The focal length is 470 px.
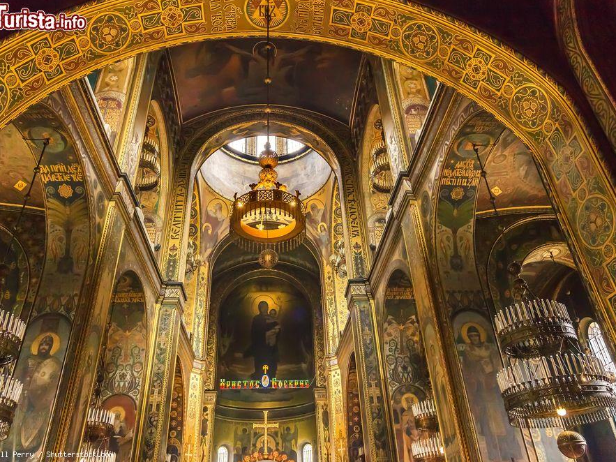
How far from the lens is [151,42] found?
4.62 meters

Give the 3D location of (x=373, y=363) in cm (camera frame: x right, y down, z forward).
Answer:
(130, 264, 949)

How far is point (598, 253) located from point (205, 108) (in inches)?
440

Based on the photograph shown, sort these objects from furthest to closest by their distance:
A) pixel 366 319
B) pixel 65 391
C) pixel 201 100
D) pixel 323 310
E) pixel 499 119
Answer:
pixel 323 310, pixel 201 100, pixel 366 319, pixel 65 391, pixel 499 119

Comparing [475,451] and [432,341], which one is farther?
[432,341]

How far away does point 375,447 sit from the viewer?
29.1ft

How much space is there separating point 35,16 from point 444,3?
11.4 feet

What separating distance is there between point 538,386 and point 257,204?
4.37m

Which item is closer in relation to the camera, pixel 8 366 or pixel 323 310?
pixel 8 366

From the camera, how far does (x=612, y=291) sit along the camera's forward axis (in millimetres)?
3127

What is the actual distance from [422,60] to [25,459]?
5789 millimetres

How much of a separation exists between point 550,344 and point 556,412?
685 mm

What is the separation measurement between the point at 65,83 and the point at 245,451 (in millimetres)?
18001

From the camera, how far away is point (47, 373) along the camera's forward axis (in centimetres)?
551

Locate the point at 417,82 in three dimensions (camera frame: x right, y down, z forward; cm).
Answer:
(194, -264, 847)

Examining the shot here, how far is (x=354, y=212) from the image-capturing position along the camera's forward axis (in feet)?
38.4

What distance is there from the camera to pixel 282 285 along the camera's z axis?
2213cm

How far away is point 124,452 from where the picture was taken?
26.4 ft

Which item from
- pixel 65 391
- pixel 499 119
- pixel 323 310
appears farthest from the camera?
pixel 323 310

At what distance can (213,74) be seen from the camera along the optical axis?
11.9m

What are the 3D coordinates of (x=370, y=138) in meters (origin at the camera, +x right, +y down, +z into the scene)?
(1.50, -2.24, 11.51)

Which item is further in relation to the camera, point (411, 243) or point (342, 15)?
point (411, 243)

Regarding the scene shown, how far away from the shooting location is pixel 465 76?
4.47 meters
